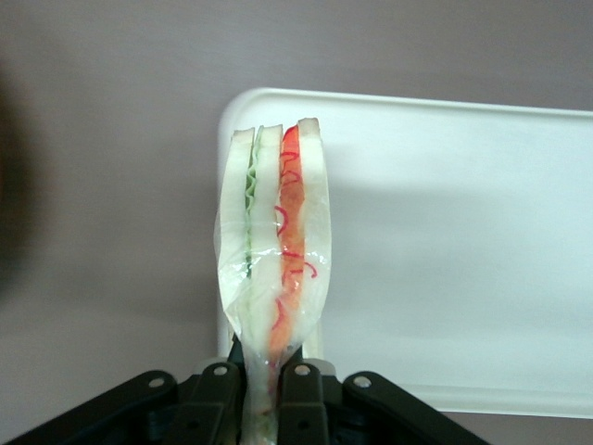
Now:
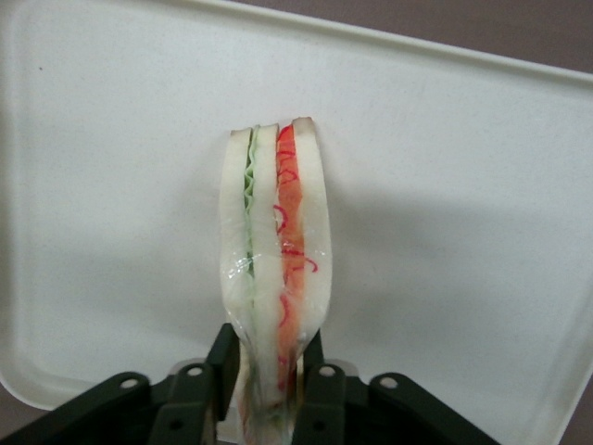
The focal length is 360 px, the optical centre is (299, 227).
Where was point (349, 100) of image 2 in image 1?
[481, 150]
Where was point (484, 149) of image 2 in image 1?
[578, 172]
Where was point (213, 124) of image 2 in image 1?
[383, 178]
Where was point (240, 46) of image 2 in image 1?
[403, 122]
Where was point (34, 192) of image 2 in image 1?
hidden
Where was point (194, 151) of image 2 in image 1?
[369, 198]
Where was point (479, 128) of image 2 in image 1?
[574, 158]
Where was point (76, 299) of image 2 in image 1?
hidden
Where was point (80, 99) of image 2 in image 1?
hidden
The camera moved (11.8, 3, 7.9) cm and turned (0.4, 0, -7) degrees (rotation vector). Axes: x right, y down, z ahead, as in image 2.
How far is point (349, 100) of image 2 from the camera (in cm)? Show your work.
Match in image 1: (481, 150)
Lens distortion: small
Without the rotation = (481, 150) rotated by (-0.4, 0, 7) degrees = (489, 175)
Disparity in x = 489 − 349 = 140 px
Pixels from centre = 489 − 299 = 190 px
Depth = (focal length × move right − pixels from centre × move ahead) / disparity = (360 × 11.8 − 190 × 7.9) / 140 = (4248 − 1501) / 140 = 2747 / 140 = 19.6 cm
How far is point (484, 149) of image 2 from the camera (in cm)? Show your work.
Match in image 1: (578, 172)
Lens distortion: small
Without the rotation = (578, 172) rotated by (-0.4, 0, 7) degrees = (582, 209)
Disparity in x = 582 − 484 = 98 px
Pixels from centre = 582 − 299 = 283 px
Depth = (focal length × move right − pixels from centre × move ahead) / disparity = (360 × 11.8 − 283 × 7.9) / 98 = (4248 − 2235.7) / 98 = 2012.3 / 98 = 20.5 cm
